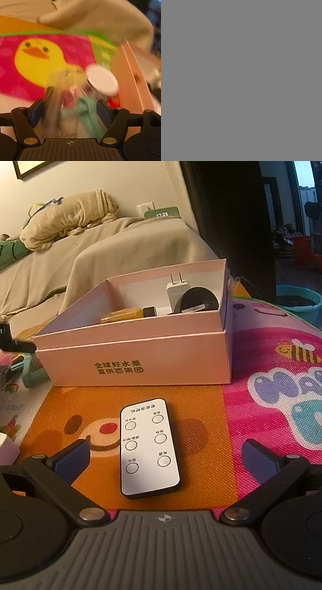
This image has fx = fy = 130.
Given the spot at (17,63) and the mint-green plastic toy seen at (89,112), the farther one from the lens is the spot at (17,63).
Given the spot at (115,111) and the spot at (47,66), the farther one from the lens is the spot at (47,66).
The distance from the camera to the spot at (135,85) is 0.191 metres.
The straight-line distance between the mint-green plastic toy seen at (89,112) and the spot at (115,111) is 0.065 metres.
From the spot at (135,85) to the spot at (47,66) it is 0.143 metres.
